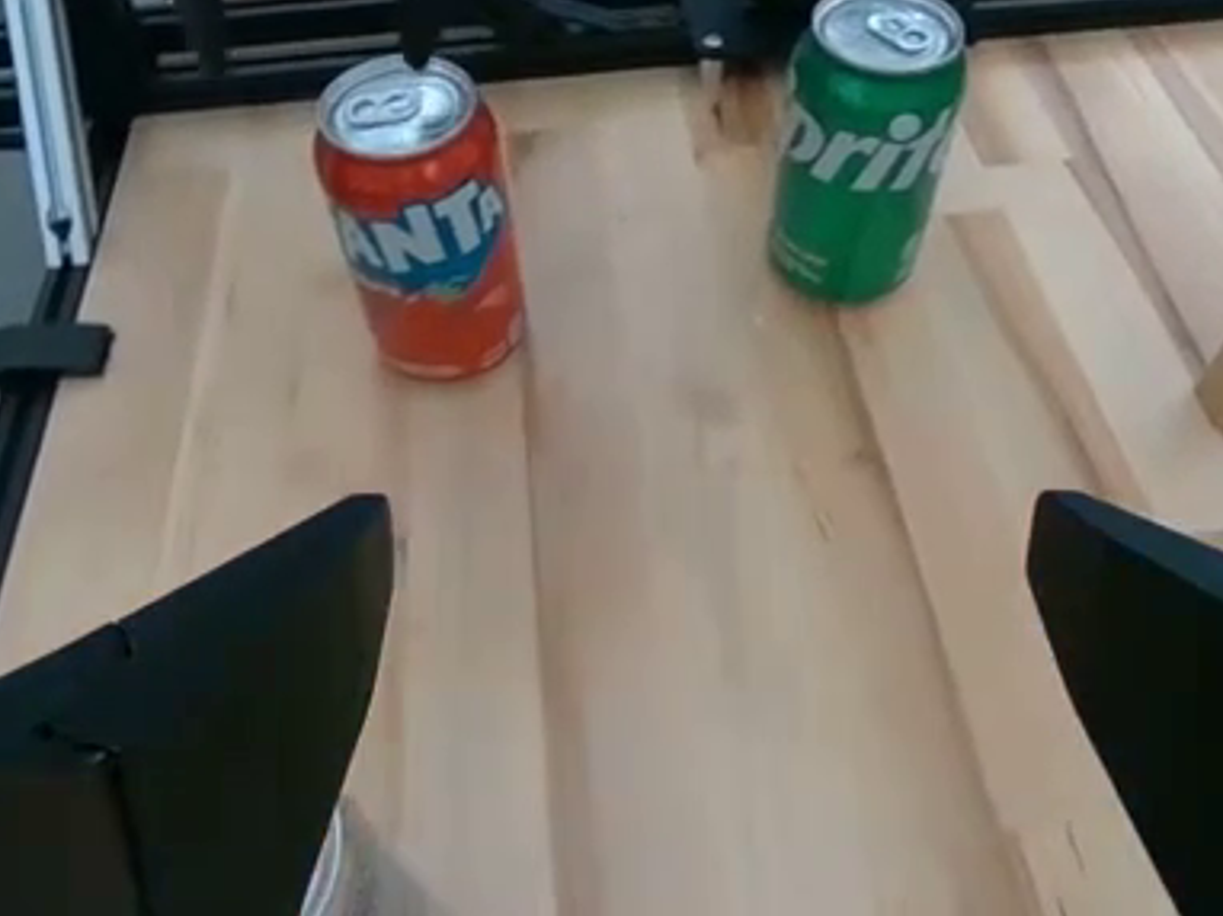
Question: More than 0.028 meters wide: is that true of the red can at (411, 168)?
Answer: yes

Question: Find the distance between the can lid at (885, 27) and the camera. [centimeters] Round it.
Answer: 38 centimeters

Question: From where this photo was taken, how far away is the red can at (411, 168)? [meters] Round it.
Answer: 0.34 meters

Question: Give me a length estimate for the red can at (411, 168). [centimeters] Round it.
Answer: 13 centimeters

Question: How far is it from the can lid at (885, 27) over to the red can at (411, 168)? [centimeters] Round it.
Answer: 18 centimeters

